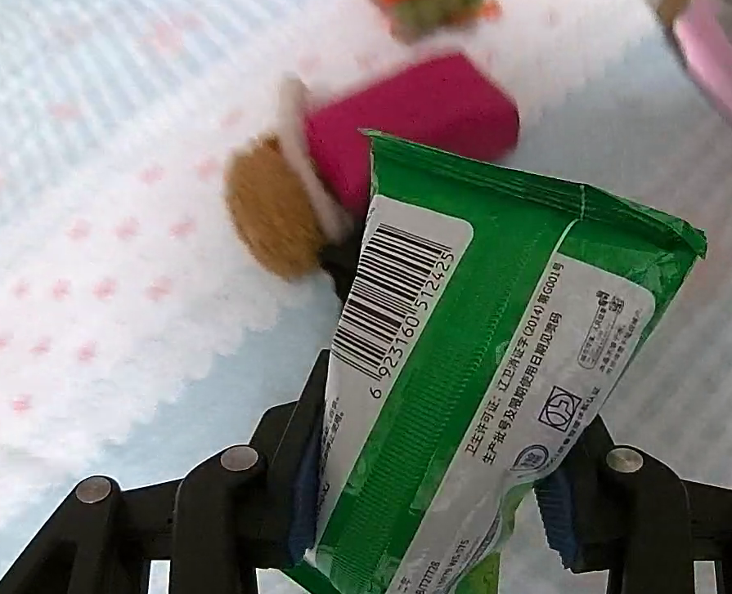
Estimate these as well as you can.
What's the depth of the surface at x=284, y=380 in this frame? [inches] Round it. 10 inches
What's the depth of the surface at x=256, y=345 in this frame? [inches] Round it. 11 inches
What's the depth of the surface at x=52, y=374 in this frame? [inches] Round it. 11 inches
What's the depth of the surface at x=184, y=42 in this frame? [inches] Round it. 14 inches
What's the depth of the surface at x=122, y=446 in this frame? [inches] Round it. 10 inches
